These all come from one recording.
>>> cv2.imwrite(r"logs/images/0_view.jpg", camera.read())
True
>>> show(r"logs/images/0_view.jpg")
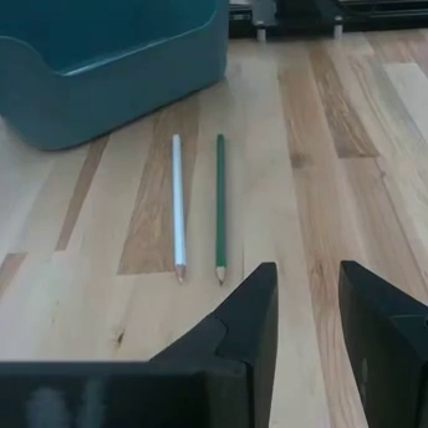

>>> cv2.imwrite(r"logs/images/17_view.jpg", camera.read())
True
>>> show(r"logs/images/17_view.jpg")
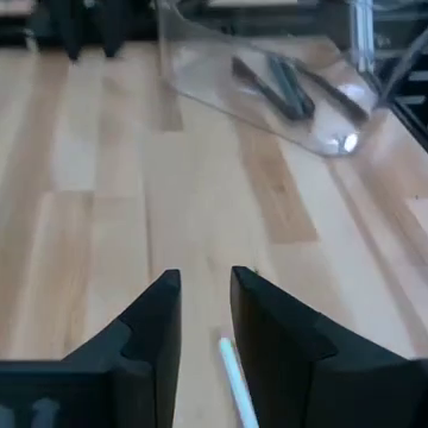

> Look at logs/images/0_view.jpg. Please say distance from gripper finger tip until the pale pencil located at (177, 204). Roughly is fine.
I'd put it at 239mm.
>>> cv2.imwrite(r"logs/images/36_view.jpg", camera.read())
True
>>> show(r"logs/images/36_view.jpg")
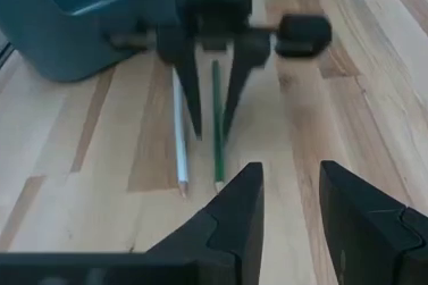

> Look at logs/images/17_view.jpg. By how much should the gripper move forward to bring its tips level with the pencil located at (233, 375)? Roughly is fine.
That'd be 84mm.
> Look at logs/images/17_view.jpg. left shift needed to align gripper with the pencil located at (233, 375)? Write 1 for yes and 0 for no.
0
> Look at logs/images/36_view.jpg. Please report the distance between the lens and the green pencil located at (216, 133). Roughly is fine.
Depth: 327mm.
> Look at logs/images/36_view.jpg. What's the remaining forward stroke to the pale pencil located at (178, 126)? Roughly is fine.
213mm in the pointing direction.
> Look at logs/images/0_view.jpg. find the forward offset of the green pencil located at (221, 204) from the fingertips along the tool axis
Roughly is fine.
213mm more.
